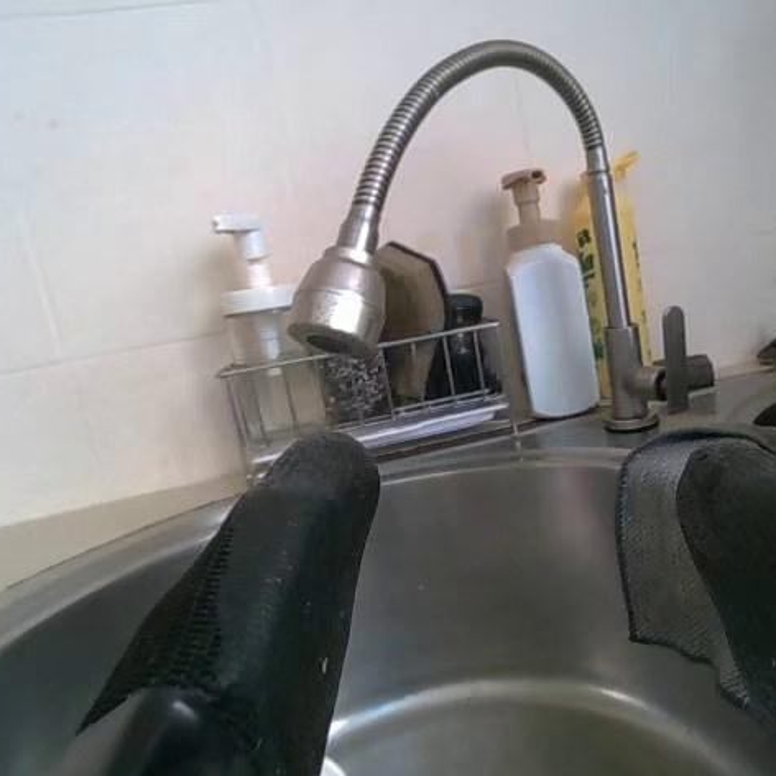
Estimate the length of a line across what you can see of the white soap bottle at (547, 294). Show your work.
Real size ≈ 19.0 cm
Opposite edges: (525, 169), (569, 415)
Size in pixels = √((569 - 525)² + (415 - 169)²) = 250 px
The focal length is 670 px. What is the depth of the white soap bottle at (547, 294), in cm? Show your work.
Distance = focal length × real size / size in pixels = 670 × 19.0 / 250 = 50.9 cm
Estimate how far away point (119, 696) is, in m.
0.058
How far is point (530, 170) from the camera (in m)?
0.503
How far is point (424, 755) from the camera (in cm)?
41.7
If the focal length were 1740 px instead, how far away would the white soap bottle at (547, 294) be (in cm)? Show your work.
Distance = focal length × real size / size in pixels = 1740 × 19.0 / 250 = 132.2 cm
